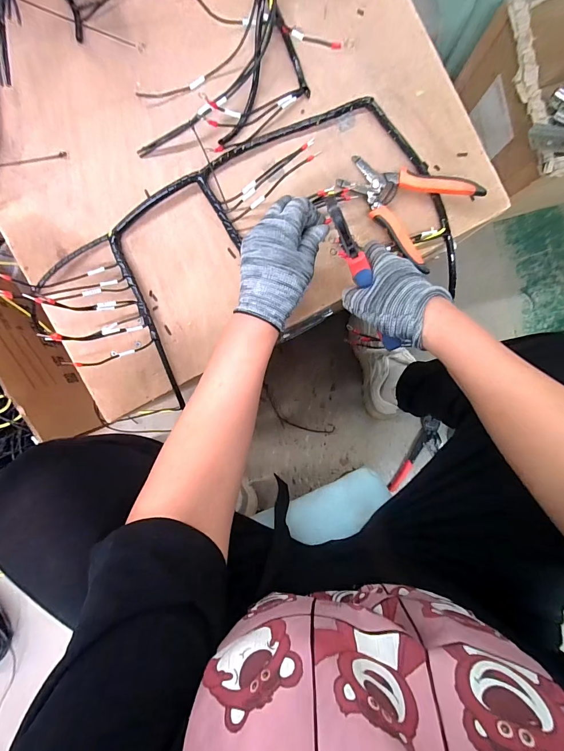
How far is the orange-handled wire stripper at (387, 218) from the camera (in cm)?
42.3
